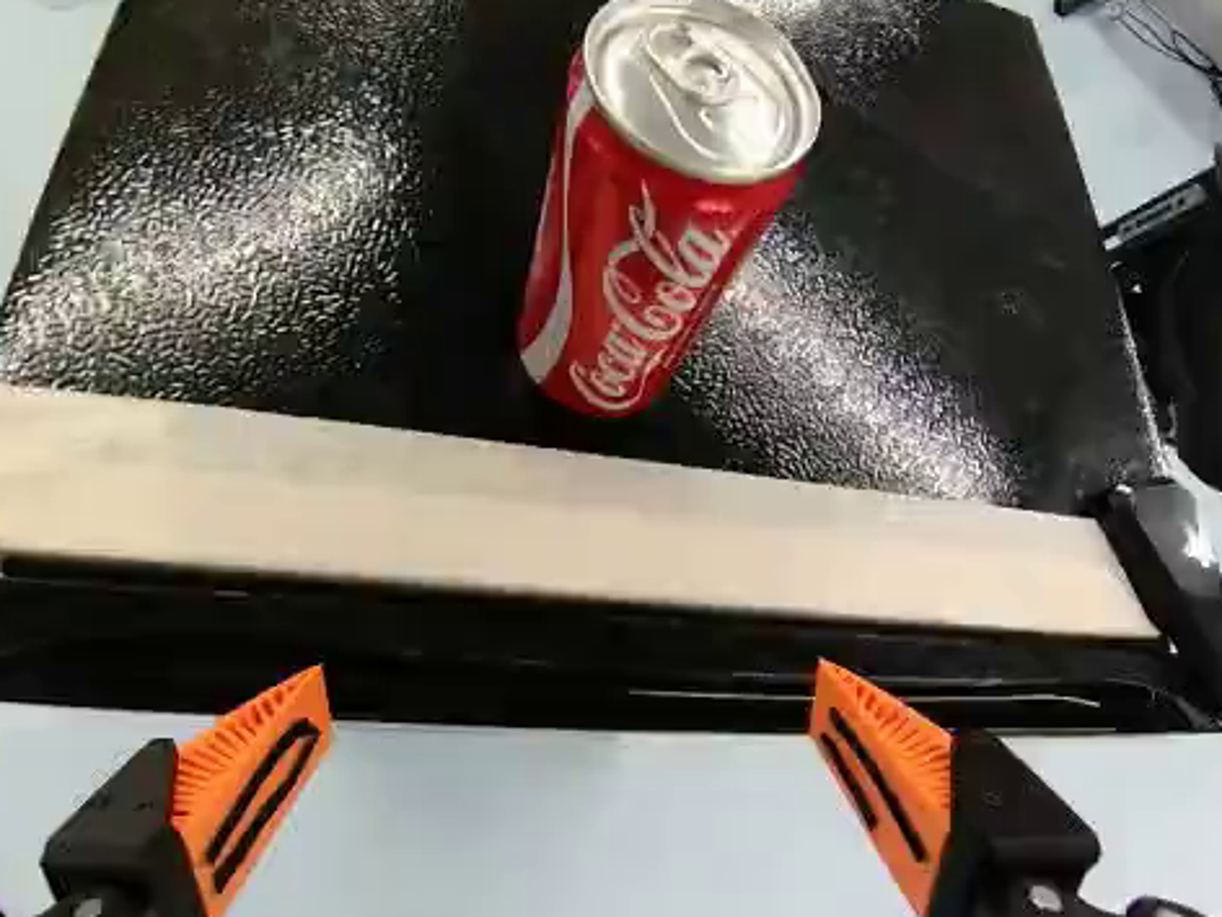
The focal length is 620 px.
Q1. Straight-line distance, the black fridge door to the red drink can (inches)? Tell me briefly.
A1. About 4.9 inches apart.

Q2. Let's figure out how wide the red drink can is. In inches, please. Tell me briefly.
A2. It measures about 2.1 inches.

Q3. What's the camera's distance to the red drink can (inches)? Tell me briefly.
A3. Its depth is about 5.6 inches.

